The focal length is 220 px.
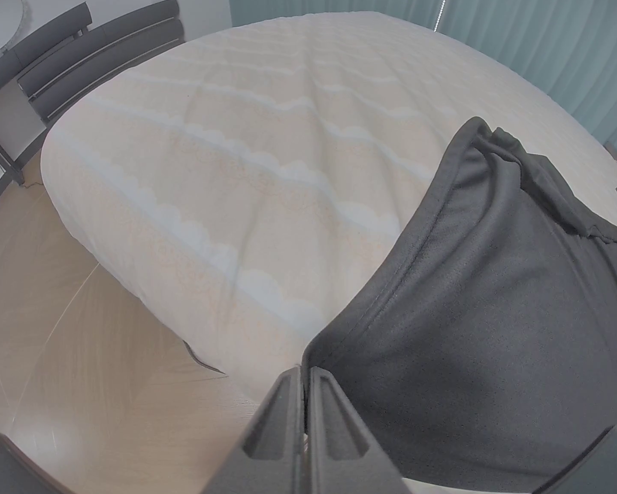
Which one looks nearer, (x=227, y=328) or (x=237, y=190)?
(x=227, y=328)

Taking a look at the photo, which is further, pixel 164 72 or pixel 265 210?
pixel 164 72

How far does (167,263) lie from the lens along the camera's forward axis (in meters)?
0.123

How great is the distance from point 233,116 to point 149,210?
4.62 inches

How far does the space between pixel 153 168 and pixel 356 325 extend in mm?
190

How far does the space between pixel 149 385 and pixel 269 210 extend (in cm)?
55.5

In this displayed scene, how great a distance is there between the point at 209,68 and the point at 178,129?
16.7 centimetres

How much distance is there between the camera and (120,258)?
13.4 centimetres

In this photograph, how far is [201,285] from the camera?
118mm

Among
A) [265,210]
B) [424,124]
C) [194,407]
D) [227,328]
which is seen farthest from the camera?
[194,407]

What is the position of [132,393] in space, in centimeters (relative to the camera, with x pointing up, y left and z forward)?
(-34.7, 42.3, 37.4)

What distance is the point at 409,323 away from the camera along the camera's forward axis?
111 millimetres

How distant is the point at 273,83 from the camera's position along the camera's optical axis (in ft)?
0.732

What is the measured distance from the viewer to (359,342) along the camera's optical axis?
0.352 feet

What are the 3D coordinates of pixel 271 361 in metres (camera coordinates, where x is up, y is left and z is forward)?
(-0.058, 0.019, 0.104)

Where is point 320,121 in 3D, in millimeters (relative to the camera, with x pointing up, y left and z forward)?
(114, -11, 187)

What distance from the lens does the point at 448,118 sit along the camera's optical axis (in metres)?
0.217

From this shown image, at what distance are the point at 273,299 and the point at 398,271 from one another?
0.069 meters

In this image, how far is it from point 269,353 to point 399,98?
28.9 cm

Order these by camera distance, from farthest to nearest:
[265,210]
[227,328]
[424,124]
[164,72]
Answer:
[164,72] → [424,124] → [265,210] → [227,328]

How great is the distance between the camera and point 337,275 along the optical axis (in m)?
0.121

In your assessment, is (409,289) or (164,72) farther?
(164,72)

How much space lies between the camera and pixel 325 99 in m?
0.210
